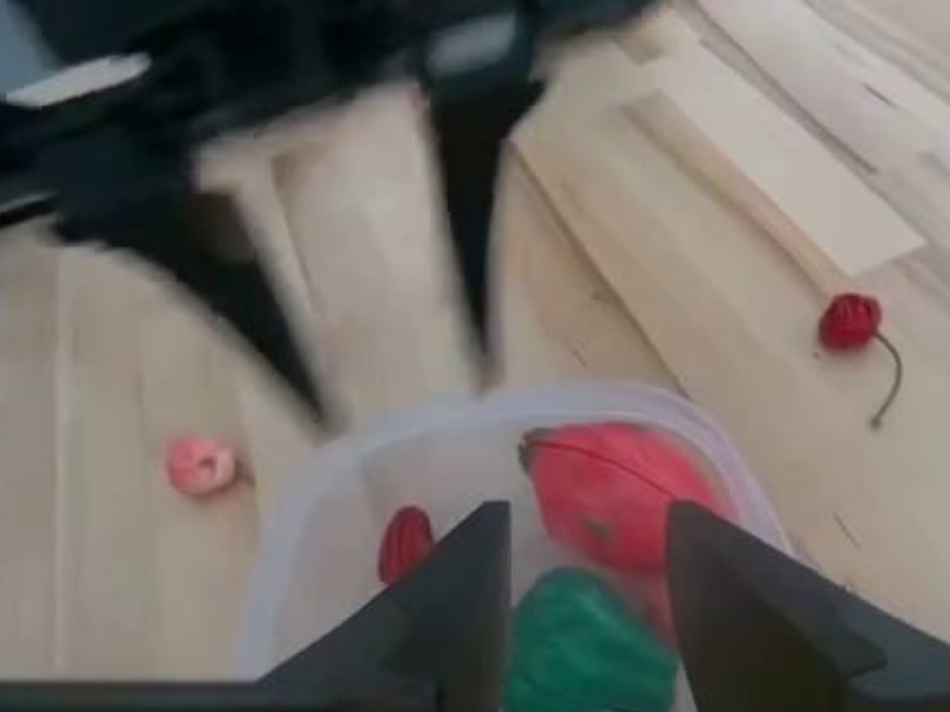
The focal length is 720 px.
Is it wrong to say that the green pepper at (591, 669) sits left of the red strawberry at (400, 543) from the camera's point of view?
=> yes
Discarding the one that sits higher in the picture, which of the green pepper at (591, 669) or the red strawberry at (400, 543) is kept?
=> the green pepper
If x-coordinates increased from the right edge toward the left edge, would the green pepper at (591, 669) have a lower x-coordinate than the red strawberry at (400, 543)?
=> yes
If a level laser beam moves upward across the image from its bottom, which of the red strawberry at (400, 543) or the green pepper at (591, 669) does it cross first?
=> the green pepper
